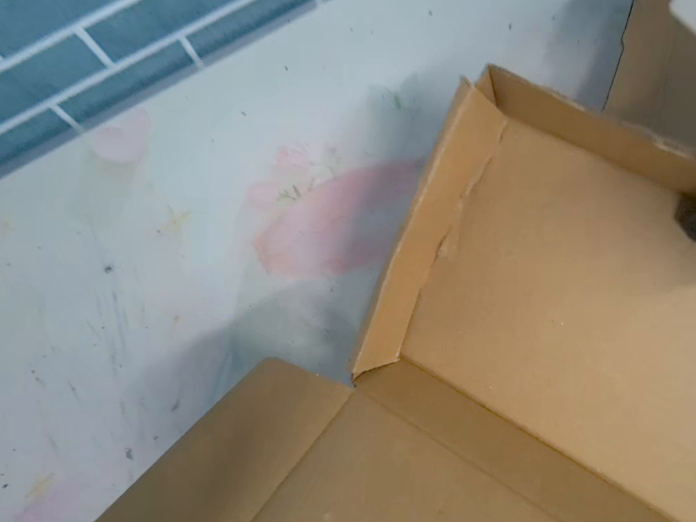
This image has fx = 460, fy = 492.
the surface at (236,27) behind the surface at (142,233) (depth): 0.07 m
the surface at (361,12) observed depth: 0.42 m
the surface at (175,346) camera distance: 0.35 m
